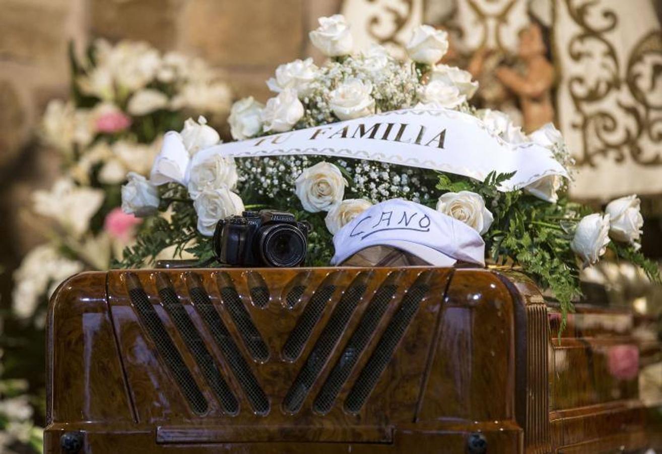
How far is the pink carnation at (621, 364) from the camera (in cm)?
355.2
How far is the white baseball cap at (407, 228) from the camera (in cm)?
316.5
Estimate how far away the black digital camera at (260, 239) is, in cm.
314.6
